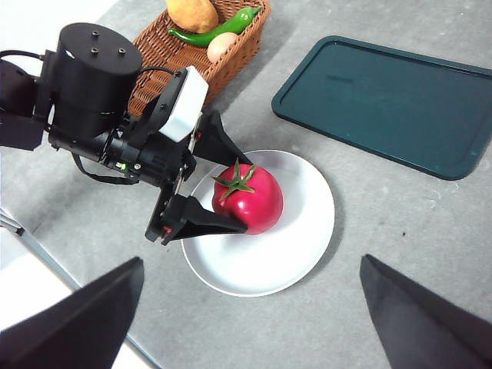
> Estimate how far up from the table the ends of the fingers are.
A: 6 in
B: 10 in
B
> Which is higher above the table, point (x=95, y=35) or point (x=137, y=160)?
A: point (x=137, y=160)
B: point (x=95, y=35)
B
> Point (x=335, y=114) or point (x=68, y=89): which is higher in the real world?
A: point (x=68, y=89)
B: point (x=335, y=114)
A
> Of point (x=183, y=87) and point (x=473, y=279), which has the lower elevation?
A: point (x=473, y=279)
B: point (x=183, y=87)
A
